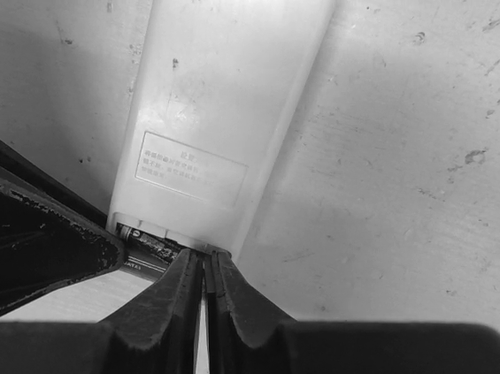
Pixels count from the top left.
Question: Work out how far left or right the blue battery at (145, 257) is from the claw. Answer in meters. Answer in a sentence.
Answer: It's 0.023 meters to the left.

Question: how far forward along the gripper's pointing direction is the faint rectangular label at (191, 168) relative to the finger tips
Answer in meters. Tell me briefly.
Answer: 0.017 meters along the approach axis.

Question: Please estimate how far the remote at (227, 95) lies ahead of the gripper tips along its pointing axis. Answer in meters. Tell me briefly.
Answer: 0.026 meters along the approach axis.

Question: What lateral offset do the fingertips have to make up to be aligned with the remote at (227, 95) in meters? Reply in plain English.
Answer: 0.009 meters to the right to line up with the remote at (227, 95).

